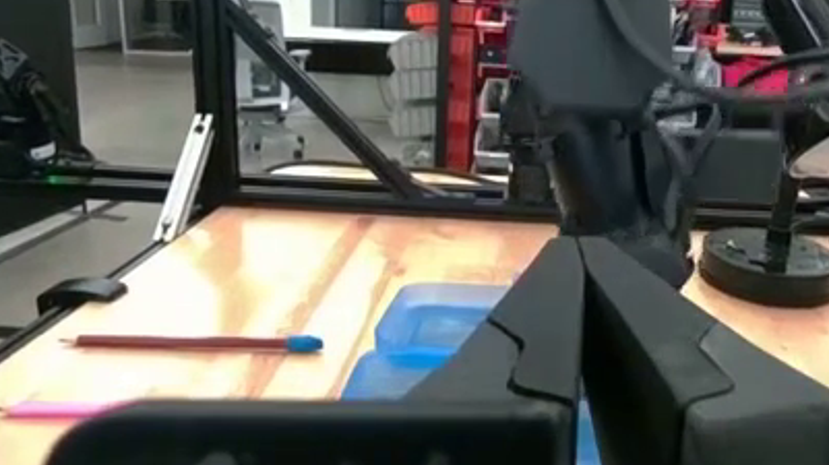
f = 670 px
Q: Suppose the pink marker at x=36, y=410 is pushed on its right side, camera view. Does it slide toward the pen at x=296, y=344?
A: no
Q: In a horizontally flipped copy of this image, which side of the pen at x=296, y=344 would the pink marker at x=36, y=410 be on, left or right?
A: right
